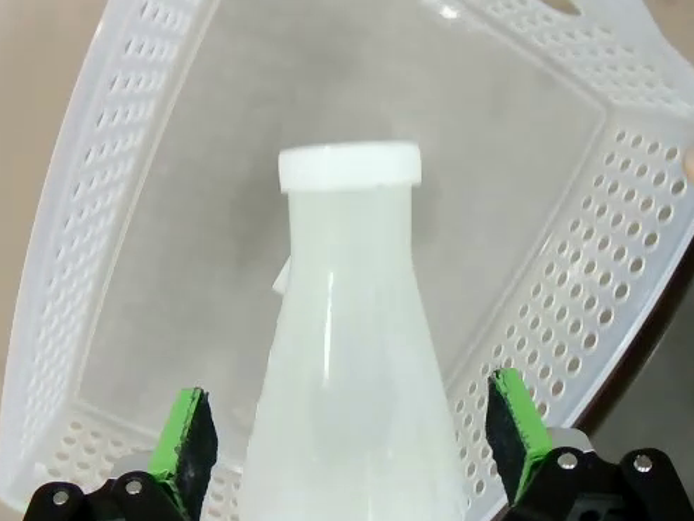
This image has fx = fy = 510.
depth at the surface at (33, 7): 0.171 metres.
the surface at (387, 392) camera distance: 0.180 metres.
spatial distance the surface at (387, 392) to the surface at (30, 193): 0.179 metres.
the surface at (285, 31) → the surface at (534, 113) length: 0.116 metres.
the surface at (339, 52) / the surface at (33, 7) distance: 0.137 metres.
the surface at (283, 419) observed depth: 0.193 metres.
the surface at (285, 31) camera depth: 0.189 metres.
